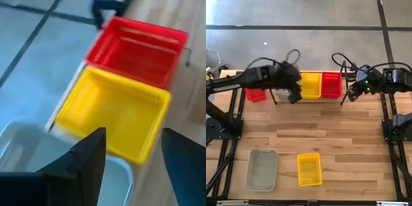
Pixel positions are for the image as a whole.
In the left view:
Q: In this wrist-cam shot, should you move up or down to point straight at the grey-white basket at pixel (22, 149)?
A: down
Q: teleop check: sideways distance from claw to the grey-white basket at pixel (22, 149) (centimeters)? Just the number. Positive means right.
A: -16.7
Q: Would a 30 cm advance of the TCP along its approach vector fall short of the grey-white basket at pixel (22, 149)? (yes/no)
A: no
